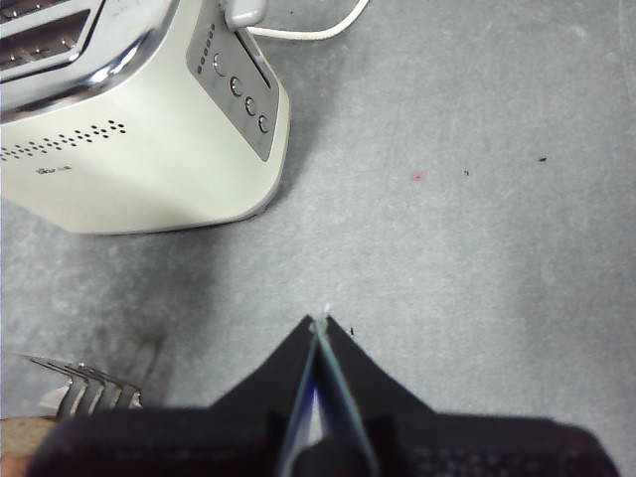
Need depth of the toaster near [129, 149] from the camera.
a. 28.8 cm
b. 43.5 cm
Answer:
a.
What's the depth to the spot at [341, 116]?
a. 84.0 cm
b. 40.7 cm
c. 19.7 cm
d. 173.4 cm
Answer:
b.
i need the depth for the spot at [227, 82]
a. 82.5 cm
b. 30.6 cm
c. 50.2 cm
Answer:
b.
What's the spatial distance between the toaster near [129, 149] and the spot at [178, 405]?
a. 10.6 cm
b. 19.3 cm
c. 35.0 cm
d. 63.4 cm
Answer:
b.
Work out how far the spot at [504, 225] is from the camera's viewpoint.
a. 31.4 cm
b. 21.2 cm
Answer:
a.
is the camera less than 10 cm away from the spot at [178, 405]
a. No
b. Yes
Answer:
a.
